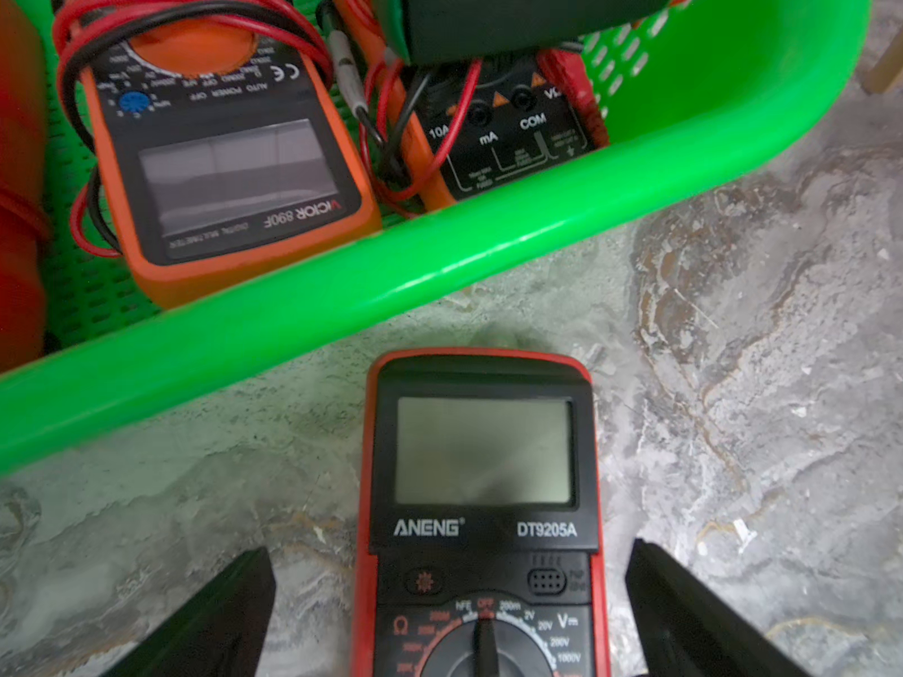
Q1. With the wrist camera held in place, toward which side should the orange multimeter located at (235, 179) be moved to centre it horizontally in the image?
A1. right

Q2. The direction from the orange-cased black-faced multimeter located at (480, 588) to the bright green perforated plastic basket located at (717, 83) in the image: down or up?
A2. up

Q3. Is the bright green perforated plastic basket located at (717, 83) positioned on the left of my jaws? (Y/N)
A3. N

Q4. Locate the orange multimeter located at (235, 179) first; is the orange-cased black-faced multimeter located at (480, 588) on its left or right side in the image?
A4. right

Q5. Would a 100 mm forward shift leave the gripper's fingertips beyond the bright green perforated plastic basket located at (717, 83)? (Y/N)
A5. Y

